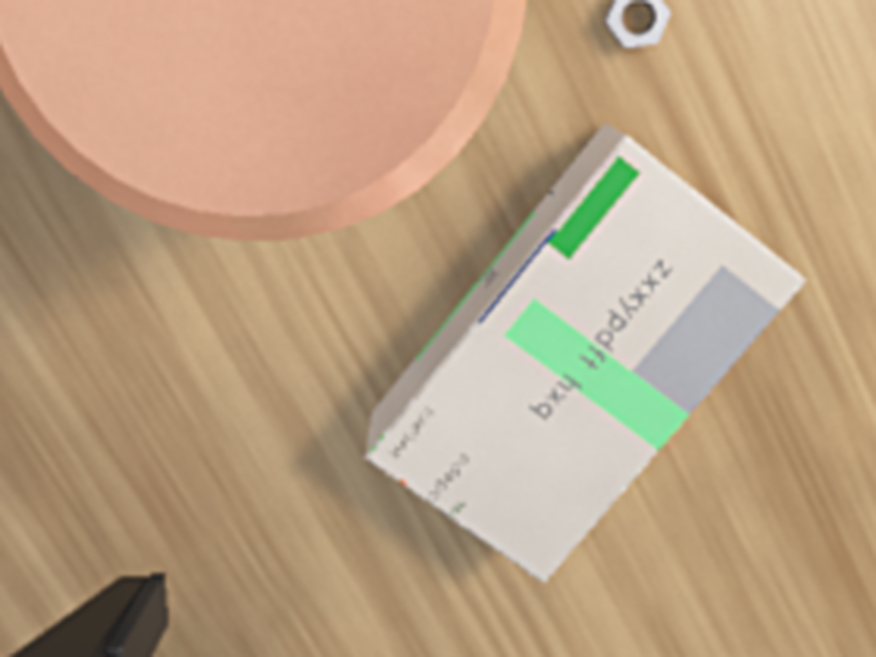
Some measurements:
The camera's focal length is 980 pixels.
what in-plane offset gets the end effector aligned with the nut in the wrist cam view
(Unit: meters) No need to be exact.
right: 0.03 metres / up: 0.07 metres
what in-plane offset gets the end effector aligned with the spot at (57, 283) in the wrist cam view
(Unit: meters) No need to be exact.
left: 0.11 metres / up: 0.00 metres
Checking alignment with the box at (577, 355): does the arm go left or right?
right
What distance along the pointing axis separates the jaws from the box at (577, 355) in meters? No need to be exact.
about 0.10 metres
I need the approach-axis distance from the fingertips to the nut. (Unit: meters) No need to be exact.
about 0.13 metres
